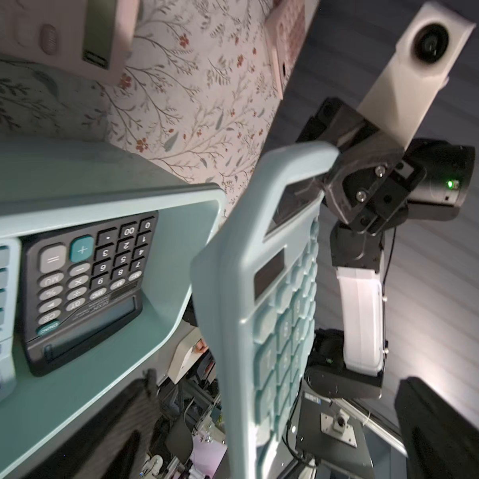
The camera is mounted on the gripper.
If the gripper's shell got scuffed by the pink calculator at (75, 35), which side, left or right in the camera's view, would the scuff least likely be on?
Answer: right
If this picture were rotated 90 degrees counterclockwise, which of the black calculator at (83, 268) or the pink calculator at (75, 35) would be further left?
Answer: the pink calculator
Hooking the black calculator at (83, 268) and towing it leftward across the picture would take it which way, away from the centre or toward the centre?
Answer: away from the centre
